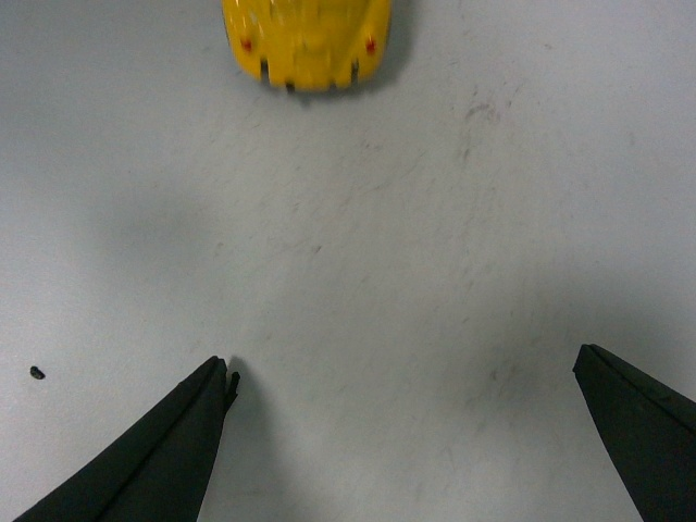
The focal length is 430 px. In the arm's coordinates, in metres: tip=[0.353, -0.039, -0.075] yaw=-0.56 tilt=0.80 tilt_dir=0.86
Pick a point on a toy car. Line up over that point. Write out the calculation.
Toy car: pixel (307, 45)
Going straight down, the gripper lands at: (373, 364)
Offset right in the image ≈ -0.021 m
Offset up in the image ≈ 0.078 m
Image right, in the arm's axes = (cos(yaw), sin(yaw)) = (cos(-0.56), sin(-0.56)) = (0.847, -0.531)
Image up, in the arm's axes = (-sin(yaw), cos(yaw)) = (0.531, 0.847)
Move = offset right · image right + offset up · image up = -0.021 · (0.847, -0.531) + 0.078 · (0.531, 0.847) = (0.024, 0.077) m
New position = tip + move = (0.353, -0.039) + (0.024, 0.077) = (0.377, 0.038) m
Length of the move = √(0.024² + 0.077²) = 0.081 m
Already lined up (within 0.02 m)? 0.081 ≥ 0.02, so no
